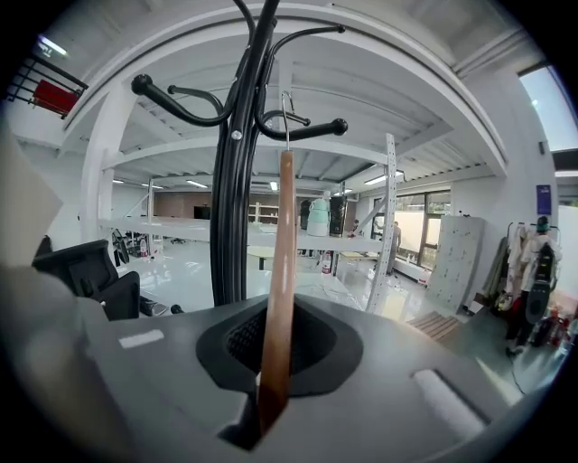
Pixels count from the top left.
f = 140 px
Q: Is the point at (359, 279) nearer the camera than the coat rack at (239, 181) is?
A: No.
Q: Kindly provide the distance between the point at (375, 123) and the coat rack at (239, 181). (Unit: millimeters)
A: Around 2103 millimeters.
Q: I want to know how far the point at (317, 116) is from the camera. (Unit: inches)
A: Around 56.1 inches.
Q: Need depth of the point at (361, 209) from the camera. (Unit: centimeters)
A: Around 401.3 centimeters.
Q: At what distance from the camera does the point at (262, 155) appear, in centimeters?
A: Around 68.6 centimeters.
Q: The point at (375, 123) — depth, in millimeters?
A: Around 1336 millimeters.
